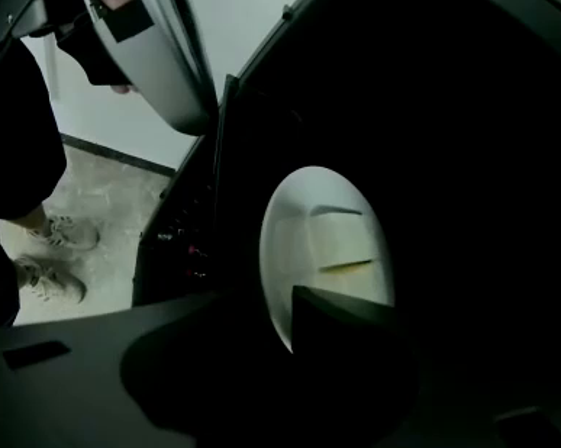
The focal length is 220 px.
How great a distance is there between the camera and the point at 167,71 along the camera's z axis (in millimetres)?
77

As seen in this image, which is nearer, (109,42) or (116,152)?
(109,42)

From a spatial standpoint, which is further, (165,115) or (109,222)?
(109,222)

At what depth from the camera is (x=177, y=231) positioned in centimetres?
59.2

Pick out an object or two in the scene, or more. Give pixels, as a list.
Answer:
- white dish (325, 244)

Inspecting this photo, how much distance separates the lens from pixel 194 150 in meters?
0.284

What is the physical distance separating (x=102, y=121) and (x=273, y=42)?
817 mm

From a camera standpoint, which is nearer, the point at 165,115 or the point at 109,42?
the point at 109,42

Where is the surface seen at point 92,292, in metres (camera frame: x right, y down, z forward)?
(-0.668, 0.272, 0.649)

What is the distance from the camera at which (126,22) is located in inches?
2.07

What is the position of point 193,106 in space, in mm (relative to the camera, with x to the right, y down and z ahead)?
(-45, -59, 97)

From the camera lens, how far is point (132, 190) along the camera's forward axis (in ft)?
2.643

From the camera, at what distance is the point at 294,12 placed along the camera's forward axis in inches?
4.36

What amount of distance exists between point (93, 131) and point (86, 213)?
316 millimetres

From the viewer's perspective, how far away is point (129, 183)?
803 mm

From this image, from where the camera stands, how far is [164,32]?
6.1 centimetres

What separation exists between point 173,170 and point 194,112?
0.950 metres

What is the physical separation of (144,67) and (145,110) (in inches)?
28.71
